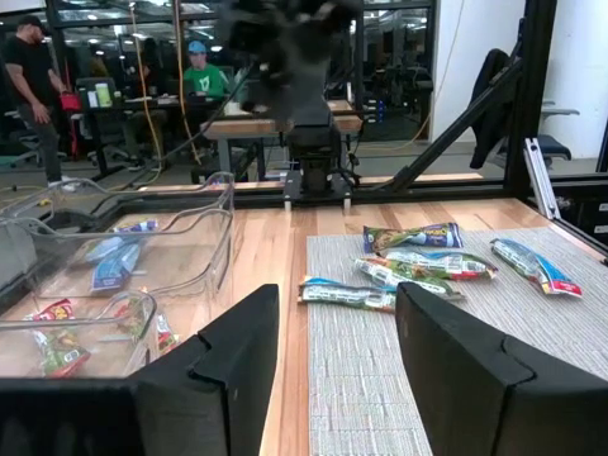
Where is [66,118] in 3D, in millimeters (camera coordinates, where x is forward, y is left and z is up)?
(3531, 2058, 948)

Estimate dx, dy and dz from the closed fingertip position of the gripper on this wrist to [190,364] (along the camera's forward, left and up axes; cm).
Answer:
(-4.6, 2.8, -0.1)

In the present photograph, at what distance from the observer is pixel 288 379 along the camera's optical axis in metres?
0.348

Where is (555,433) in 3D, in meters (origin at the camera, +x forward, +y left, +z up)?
(0.048, -0.030, -0.024)

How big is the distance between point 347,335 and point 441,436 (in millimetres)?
326

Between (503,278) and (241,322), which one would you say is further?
(503,278)

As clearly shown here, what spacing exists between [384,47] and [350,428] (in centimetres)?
381.6

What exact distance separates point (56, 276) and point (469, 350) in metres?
0.592

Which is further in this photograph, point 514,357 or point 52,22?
point 52,22

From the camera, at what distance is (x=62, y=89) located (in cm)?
343.4

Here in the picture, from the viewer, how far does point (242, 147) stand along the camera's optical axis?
2446mm

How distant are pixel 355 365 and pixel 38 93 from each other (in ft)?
12.748

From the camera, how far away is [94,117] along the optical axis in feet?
11.607

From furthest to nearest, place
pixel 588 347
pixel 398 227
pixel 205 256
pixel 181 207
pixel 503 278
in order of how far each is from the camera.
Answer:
pixel 181 207 > pixel 398 227 > pixel 205 256 > pixel 503 278 > pixel 588 347

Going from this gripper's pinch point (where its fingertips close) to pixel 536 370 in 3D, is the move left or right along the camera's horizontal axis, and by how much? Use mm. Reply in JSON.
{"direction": "right", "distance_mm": 25}

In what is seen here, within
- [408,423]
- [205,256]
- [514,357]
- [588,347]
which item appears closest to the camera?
[514,357]

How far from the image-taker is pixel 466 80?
3.516 m

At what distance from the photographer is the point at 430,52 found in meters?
3.542

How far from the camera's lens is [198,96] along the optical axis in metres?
3.169

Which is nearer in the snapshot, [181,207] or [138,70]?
[181,207]

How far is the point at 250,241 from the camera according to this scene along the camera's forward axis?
620 mm

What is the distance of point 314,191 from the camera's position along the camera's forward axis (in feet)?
2.470

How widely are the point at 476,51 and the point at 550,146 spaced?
133.9 centimetres

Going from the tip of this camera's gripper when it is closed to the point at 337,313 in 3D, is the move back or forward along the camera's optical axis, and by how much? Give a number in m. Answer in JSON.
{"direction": "forward", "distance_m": 0.324}

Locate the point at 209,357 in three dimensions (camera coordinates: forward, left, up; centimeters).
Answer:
(6.6, 1.5, -2.1)

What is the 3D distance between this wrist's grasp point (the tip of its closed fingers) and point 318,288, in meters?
0.350

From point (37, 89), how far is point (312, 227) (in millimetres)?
3604
